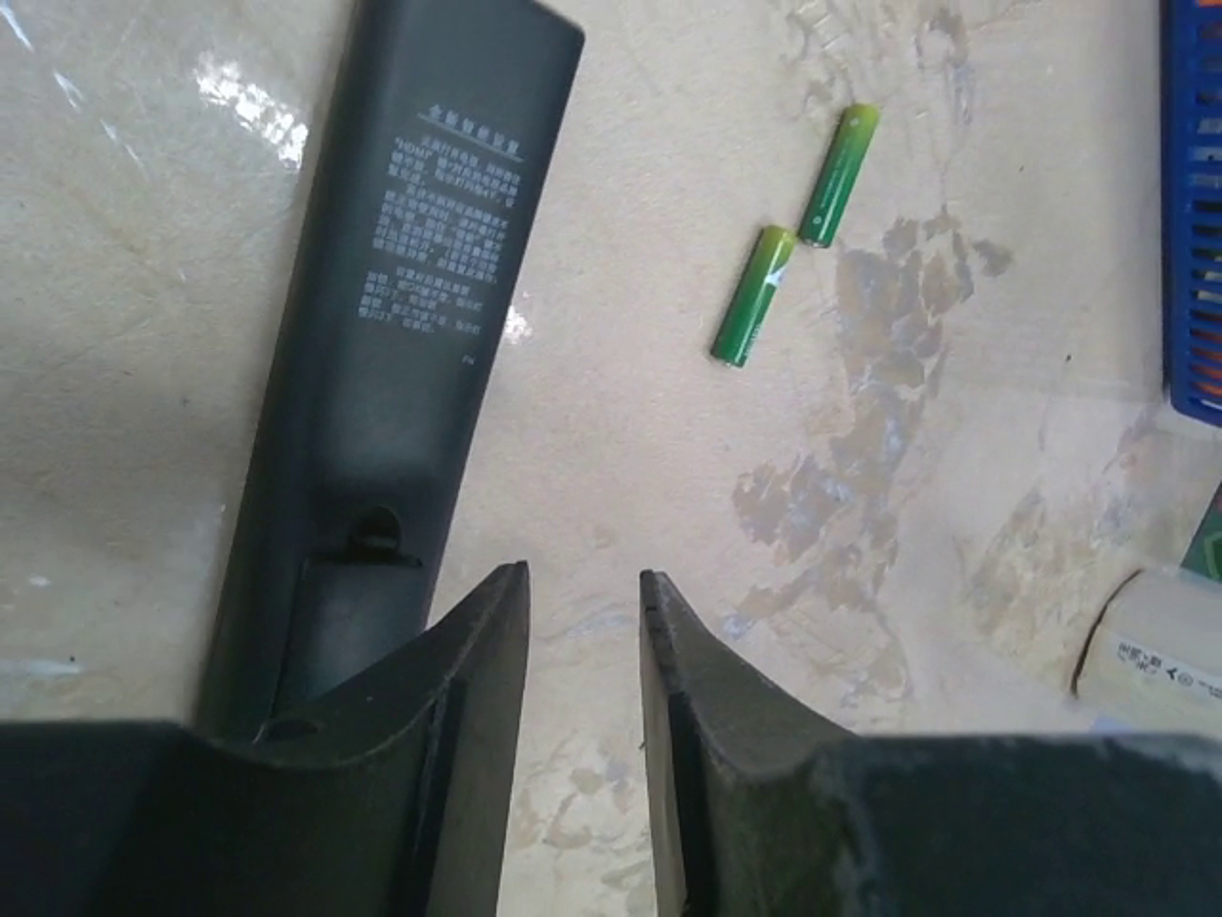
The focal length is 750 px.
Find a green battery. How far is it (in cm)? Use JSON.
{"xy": [860, 119], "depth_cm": 22.7}
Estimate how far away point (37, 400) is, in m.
0.135
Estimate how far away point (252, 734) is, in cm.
16.3
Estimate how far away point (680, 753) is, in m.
0.069
